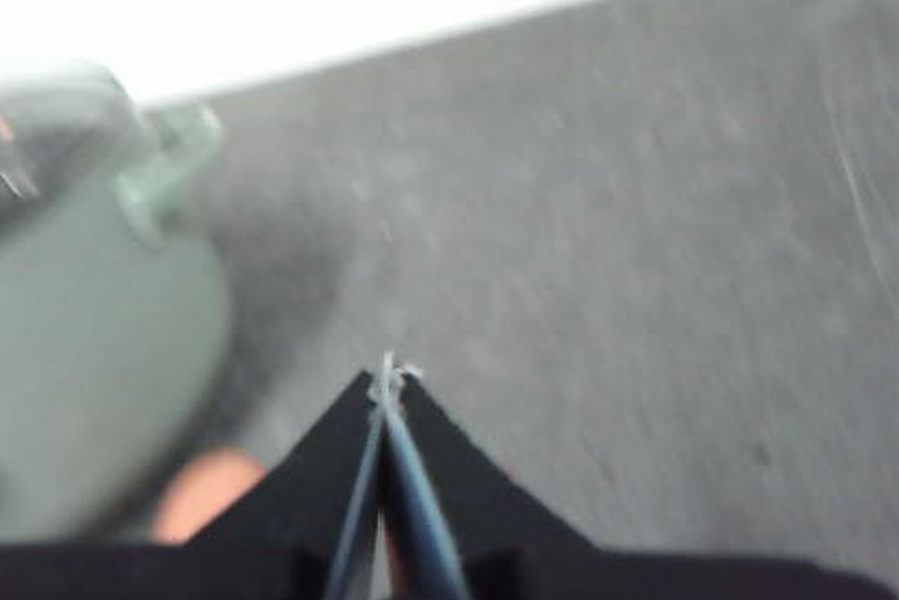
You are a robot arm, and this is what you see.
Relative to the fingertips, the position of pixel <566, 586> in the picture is lower.
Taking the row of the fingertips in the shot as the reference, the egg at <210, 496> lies below it.
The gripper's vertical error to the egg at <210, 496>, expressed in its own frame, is 12 cm down.
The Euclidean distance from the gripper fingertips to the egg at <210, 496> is 18 cm.
